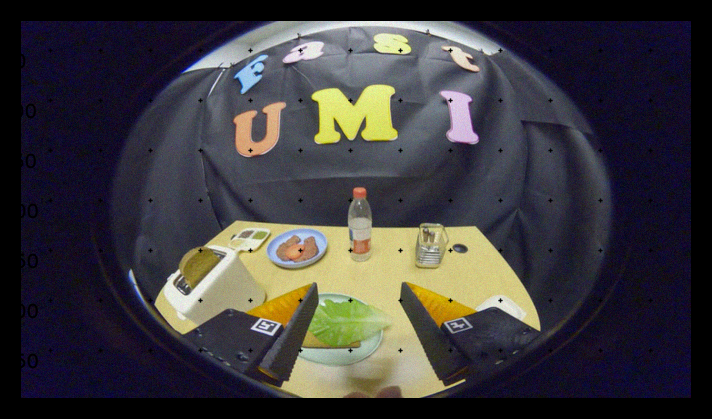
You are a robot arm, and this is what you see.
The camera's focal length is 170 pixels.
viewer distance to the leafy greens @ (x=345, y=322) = 26.1 cm
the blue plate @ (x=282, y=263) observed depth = 44.0 cm
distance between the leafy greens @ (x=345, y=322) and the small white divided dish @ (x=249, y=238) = 54.9 cm
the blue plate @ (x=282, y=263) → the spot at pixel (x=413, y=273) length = 37.8 cm
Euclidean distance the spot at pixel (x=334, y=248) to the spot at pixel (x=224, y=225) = 91.0 cm
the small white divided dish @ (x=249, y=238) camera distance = 57.8 cm
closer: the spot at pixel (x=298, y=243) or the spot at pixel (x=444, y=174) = the spot at pixel (x=298, y=243)
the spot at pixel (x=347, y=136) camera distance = 68.4 cm
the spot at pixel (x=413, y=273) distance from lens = 42.2 cm
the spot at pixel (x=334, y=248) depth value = 55.2 cm
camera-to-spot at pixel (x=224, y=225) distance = 87.0 cm
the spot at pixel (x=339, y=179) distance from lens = 76.1 cm
